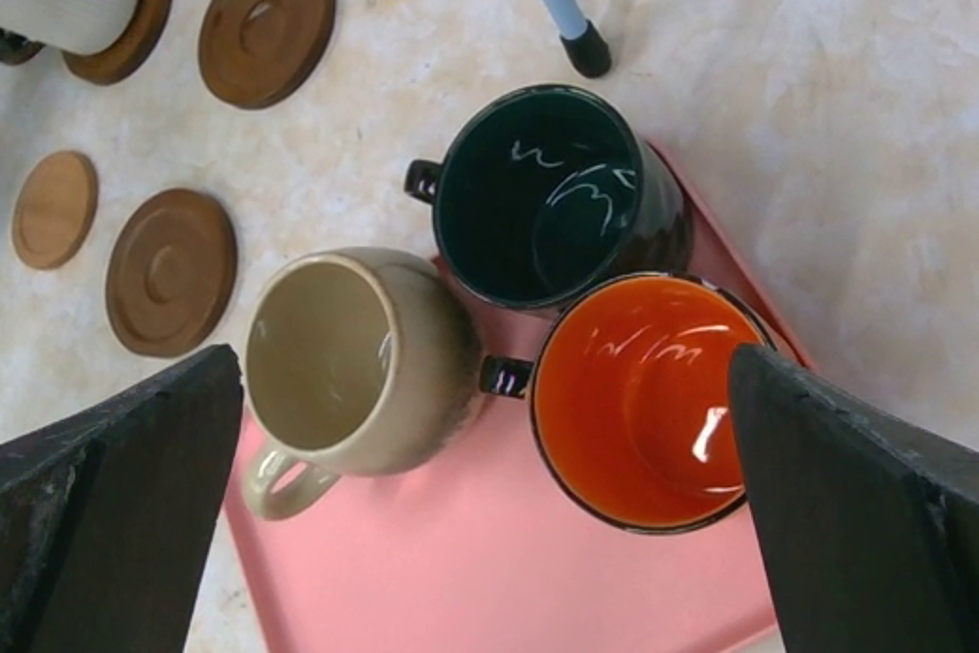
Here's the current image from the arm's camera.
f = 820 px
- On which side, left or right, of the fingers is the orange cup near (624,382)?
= right
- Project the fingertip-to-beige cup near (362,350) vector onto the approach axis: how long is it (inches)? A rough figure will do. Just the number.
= 5
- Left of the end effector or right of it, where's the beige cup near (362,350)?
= left
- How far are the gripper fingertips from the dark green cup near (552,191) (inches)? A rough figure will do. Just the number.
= 10
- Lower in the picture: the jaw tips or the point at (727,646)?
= the point at (727,646)
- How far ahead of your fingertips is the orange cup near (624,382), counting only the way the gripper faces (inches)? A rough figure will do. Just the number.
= 4
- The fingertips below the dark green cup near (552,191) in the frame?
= yes
